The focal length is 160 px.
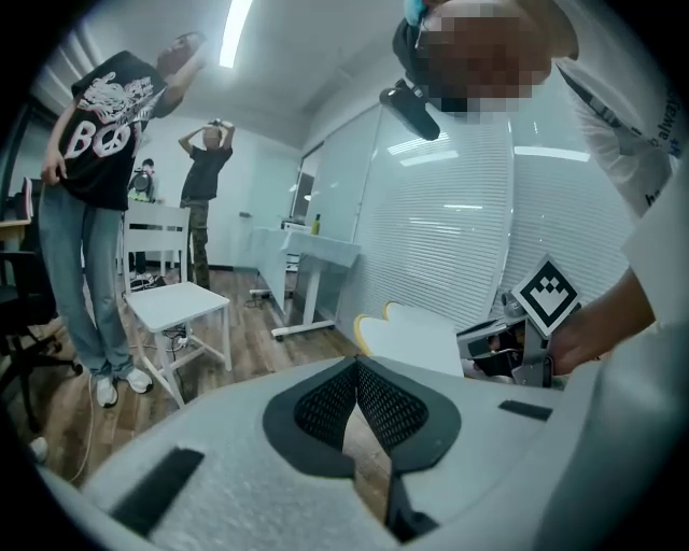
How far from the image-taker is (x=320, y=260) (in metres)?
1.17

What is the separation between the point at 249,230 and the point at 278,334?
209.7 centimetres

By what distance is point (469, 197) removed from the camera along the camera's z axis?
69.0cm

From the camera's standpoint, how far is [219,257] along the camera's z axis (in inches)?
87.11

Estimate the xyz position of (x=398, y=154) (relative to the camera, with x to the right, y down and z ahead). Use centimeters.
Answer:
(36.2, -92.8, 102.0)

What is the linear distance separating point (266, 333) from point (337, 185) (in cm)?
156.7

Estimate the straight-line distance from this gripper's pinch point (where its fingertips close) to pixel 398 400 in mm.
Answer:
46

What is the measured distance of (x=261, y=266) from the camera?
1.26 meters

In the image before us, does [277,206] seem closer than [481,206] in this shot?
No

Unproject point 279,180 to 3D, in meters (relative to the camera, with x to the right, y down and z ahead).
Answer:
(-1.228, -1.689, 2.429)

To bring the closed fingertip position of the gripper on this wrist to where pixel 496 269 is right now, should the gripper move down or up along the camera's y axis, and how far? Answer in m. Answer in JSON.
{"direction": "up", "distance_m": 0.092}

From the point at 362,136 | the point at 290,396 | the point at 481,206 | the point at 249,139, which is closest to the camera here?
the point at 290,396

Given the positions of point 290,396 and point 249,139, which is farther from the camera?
point 249,139

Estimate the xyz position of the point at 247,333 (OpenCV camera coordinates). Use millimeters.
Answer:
(-788, 422, 1082)

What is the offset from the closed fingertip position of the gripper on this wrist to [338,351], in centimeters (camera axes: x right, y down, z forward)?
(-9.8, 50.1, 104.9)

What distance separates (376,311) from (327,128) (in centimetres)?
256.9

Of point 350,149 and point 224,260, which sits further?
point 224,260

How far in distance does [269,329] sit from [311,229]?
954 millimetres

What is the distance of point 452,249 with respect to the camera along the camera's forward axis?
0.78 m

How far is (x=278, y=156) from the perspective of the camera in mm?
2296

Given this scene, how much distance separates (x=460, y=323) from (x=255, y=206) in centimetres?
301.5

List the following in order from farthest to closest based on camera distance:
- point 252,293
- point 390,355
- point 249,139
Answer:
point 249,139, point 252,293, point 390,355

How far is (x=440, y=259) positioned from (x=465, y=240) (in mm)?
167

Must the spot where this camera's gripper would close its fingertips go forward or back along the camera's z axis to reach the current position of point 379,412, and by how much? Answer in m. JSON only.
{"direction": "back", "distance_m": 0.033}

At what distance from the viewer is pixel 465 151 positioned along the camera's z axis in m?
0.67

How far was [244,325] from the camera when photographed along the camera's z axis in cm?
116.5

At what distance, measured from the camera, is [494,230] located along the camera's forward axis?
61.0 centimetres
